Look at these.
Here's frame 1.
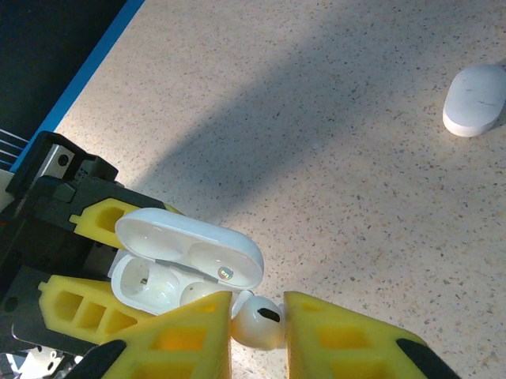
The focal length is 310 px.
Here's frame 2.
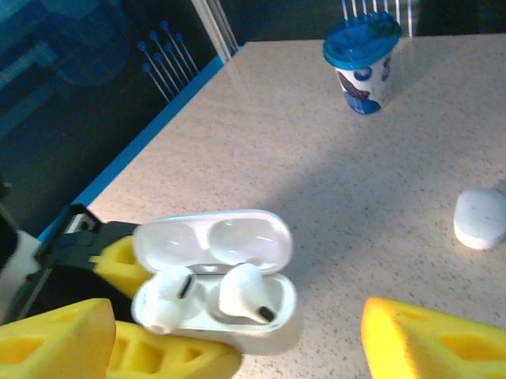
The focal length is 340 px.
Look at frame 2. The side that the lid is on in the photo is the right.
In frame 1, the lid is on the left.
